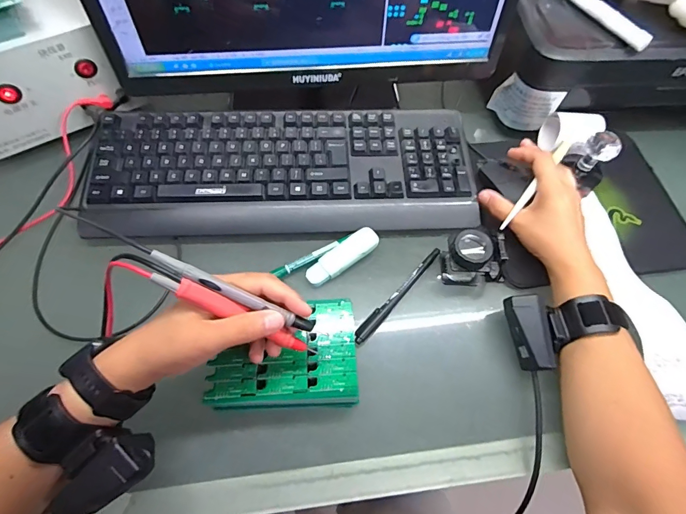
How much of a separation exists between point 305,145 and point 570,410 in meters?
0.38

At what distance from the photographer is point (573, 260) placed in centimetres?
37.5

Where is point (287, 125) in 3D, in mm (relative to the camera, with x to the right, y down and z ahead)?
(-66, -158, 462)

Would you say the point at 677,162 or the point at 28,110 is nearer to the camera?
the point at 28,110

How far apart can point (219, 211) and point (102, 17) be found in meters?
0.22

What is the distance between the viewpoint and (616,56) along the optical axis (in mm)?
435

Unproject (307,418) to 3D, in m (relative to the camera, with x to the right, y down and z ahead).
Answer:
(-0.032, 0.146, 0.349)

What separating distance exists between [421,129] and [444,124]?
0.098 feet

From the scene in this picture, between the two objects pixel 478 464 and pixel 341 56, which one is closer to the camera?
pixel 478 464

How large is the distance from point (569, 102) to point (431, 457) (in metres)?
0.46

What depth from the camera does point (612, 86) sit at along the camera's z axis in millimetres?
466

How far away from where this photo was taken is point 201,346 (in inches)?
10.83

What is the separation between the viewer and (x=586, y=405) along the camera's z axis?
326 millimetres

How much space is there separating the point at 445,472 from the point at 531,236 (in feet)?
0.79

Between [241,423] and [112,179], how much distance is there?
0.962 feet

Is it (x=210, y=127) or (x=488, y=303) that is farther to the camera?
(x=210, y=127)

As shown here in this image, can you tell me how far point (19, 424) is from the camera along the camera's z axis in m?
0.26

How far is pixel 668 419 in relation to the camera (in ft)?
0.99

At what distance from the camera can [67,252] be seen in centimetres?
43.0

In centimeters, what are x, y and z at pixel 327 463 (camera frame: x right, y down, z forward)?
(-1.3, 17.9, 33.6)

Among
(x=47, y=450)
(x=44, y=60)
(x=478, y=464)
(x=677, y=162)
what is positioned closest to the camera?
(x=47, y=450)

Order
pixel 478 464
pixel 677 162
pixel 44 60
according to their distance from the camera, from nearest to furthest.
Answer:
1. pixel 478 464
2. pixel 44 60
3. pixel 677 162

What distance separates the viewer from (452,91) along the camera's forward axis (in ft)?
1.86
